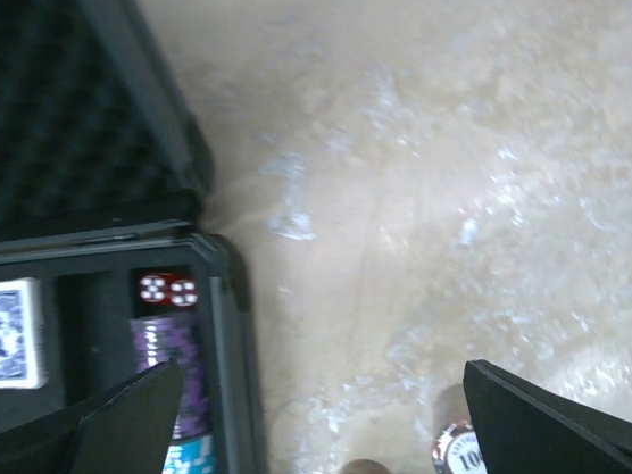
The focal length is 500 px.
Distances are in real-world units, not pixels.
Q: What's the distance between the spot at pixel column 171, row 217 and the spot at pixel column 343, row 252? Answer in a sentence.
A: A straight line from the spot at pixel column 171, row 217 to the spot at pixel column 343, row 252 would be 4.3 inches long.
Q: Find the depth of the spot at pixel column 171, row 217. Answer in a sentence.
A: The spot at pixel column 171, row 217 has a depth from the camera of 11.2 inches.
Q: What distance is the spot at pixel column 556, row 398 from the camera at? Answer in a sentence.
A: Measured from the camera, the spot at pixel column 556, row 398 is 3.9 inches away.
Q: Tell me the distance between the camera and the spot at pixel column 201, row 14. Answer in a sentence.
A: From where the picture was taken, the spot at pixel column 201, row 14 is about 13.5 inches away.
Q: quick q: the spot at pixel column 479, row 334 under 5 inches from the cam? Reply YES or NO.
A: NO
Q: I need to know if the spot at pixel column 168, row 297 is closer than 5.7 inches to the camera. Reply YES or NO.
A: NO
